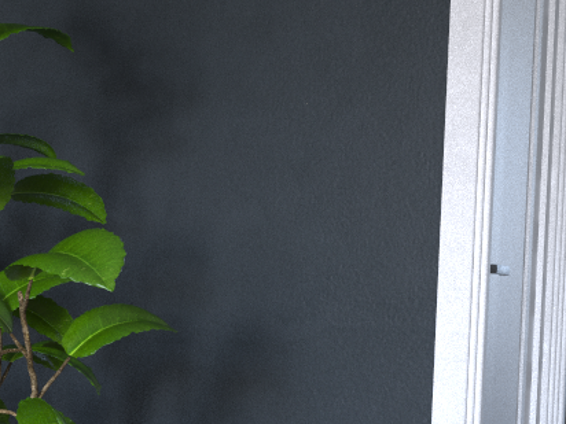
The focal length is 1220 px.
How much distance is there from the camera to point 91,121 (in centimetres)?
337

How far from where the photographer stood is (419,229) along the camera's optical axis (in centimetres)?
297

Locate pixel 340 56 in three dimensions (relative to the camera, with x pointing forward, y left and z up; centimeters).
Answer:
(308, -14, 38)

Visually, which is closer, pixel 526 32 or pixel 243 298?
pixel 243 298

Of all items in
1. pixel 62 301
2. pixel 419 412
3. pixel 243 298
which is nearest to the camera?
pixel 419 412

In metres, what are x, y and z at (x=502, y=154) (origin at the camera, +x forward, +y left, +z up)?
(3.34, -0.57, 0.15)

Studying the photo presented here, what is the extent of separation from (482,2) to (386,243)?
1.95 ft

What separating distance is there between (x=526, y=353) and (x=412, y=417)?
789 millimetres

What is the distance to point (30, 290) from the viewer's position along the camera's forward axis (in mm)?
2129

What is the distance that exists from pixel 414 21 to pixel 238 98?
485 mm

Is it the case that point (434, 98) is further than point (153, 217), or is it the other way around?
point (153, 217)

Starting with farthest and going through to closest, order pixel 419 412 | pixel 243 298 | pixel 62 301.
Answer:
pixel 62 301 > pixel 243 298 > pixel 419 412

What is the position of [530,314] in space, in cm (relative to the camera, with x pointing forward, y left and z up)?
(365, -72, -30)

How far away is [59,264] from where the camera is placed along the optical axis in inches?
70.5

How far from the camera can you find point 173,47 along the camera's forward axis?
3.28 meters

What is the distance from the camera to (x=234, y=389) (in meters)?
3.13

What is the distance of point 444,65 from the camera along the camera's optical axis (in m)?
2.98

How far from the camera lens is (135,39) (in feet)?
10.9

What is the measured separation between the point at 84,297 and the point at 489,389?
1.12m

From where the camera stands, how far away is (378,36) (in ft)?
10.0

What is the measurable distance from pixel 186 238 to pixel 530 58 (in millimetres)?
1136

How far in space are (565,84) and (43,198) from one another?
1.95 m
